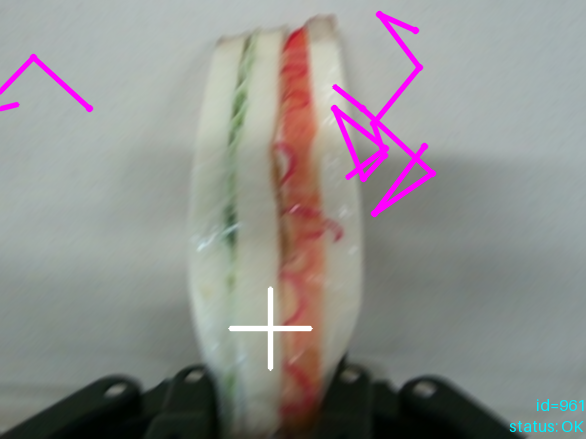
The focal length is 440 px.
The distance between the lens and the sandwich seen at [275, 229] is 12.0 centimeters.
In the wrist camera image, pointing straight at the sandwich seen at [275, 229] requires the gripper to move up.
